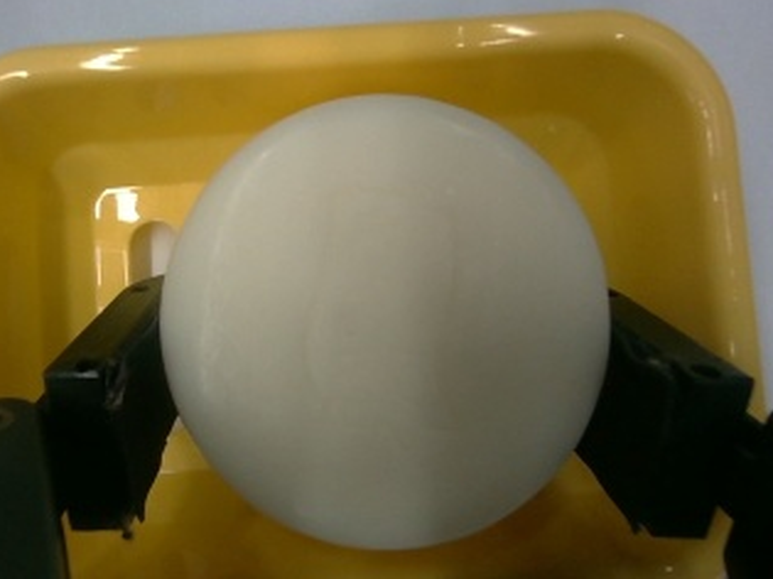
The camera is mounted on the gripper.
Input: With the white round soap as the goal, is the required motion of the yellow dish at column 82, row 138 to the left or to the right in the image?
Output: right
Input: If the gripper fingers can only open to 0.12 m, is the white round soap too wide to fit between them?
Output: No
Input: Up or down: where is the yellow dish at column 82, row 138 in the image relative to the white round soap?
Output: up
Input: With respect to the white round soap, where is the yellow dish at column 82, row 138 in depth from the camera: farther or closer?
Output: farther
